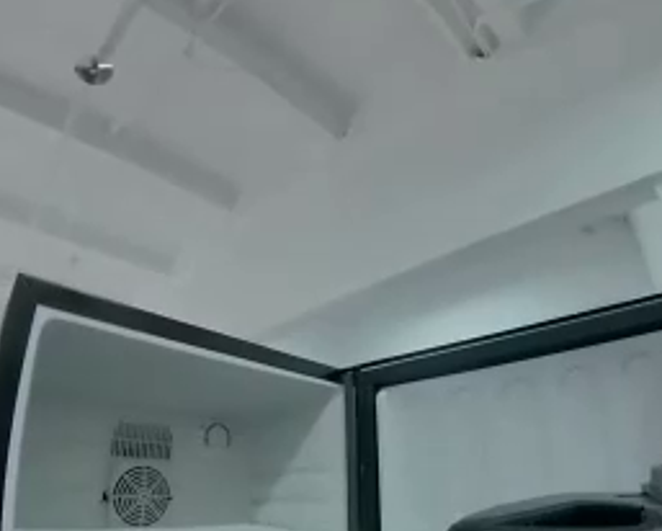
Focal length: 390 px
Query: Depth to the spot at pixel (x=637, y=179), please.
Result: 2.153 m
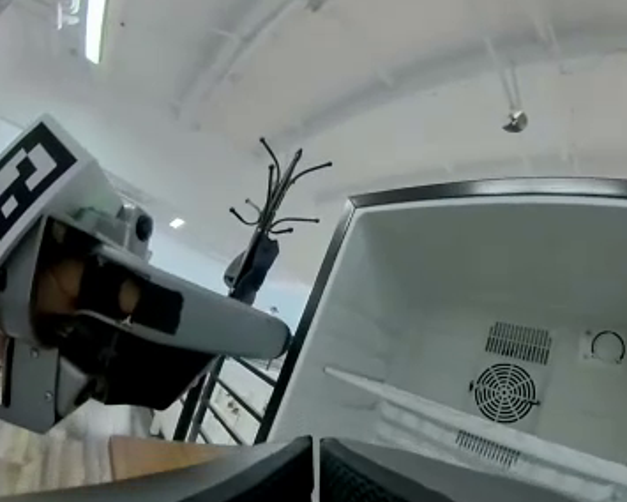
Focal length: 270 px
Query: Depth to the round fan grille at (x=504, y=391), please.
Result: 0.303 m
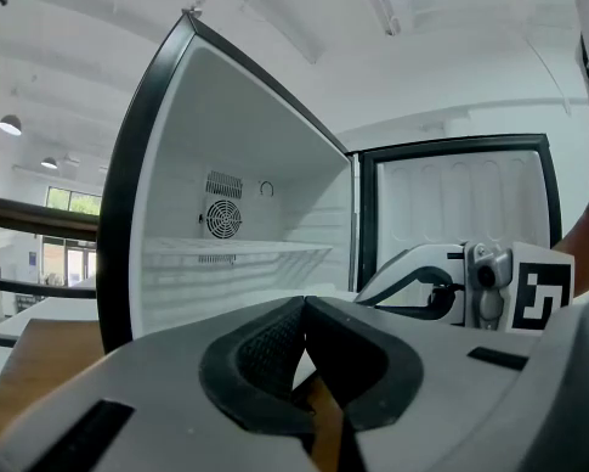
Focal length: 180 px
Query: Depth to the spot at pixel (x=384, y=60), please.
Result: 1.945 m
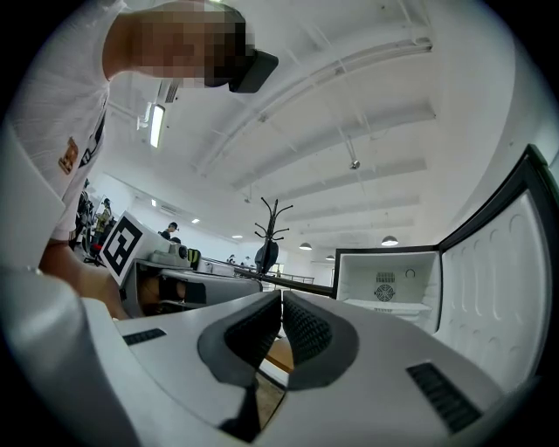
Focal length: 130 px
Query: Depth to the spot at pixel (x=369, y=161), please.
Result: 3.176 m
